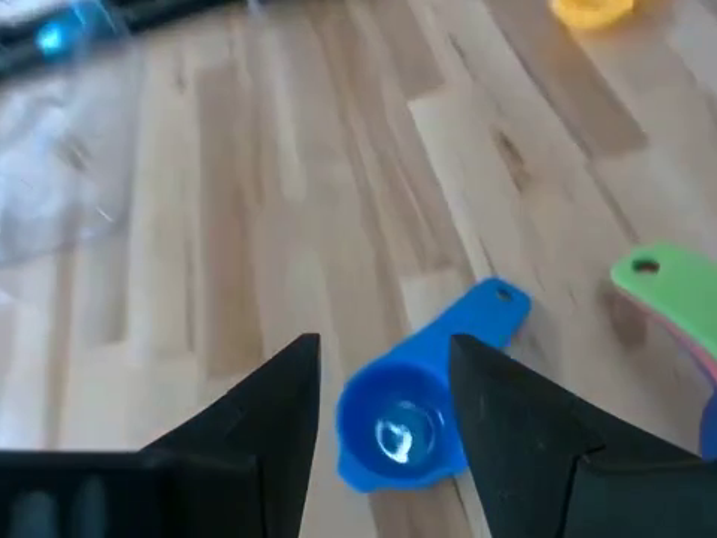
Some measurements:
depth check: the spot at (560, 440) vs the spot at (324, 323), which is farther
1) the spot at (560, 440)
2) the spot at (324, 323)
2) the spot at (324, 323)
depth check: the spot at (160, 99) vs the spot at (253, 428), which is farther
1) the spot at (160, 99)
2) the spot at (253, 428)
1) the spot at (160, 99)
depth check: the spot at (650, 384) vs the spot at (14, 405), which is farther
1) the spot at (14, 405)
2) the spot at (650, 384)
1) the spot at (14, 405)
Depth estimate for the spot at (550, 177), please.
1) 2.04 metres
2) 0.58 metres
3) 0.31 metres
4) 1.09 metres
3) 0.31 metres
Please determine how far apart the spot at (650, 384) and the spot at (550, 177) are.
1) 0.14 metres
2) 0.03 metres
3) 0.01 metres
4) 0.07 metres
1) 0.14 metres
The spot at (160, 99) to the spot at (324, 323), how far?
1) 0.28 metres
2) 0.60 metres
1) 0.28 metres
